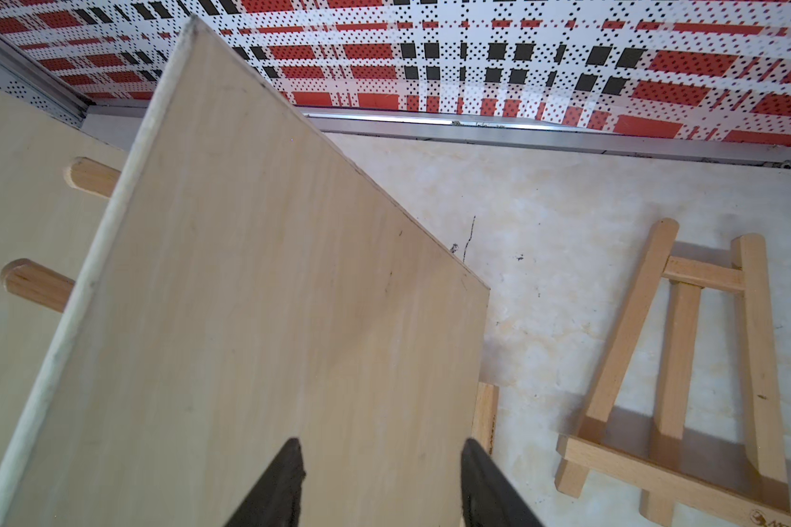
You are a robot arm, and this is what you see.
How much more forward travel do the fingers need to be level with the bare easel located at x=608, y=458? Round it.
About 12 centimeters
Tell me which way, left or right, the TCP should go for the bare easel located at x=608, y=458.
Right
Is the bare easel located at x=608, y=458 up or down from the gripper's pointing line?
Down
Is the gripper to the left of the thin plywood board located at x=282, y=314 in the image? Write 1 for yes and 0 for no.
0
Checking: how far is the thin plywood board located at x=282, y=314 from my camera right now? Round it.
About 14 centimeters
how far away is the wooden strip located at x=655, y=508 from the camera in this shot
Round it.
About 29 centimeters
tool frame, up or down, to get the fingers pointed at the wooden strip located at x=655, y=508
Down
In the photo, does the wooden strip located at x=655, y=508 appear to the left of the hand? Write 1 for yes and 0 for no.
0
